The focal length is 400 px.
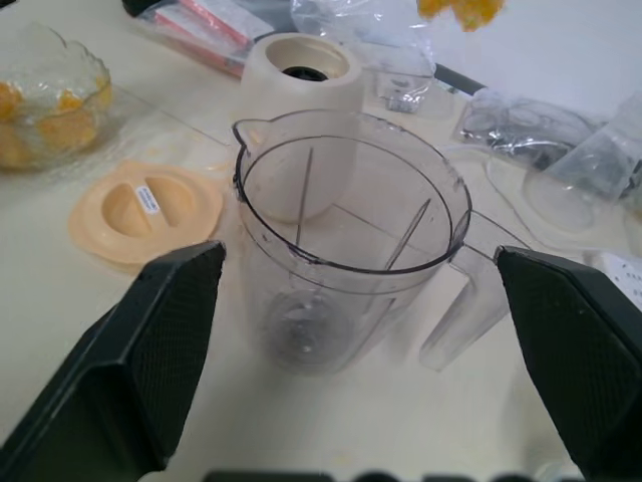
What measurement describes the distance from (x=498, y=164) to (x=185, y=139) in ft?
1.36

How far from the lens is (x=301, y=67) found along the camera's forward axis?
0.38m

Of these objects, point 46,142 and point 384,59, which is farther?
point 384,59

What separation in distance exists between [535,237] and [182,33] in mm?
543

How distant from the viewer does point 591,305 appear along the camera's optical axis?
0.07 meters

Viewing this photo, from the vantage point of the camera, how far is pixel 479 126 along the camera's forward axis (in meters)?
0.58

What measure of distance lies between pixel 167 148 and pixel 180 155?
0.059ft

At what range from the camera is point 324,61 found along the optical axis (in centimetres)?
39.0

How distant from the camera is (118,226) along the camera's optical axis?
34.0 centimetres

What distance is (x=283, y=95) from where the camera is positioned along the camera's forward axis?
1.089ft

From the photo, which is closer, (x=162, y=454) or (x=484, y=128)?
(x=162, y=454)

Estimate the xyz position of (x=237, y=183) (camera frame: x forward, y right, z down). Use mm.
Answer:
(172, -34, -24)

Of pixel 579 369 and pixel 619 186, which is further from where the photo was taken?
pixel 619 186

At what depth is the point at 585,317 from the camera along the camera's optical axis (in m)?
0.07

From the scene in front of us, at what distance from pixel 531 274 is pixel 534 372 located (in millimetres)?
20

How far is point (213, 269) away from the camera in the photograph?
95mm

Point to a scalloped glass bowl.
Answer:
[44,94]

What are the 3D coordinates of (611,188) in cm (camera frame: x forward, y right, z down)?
(50.5, 37.6, -6.3)
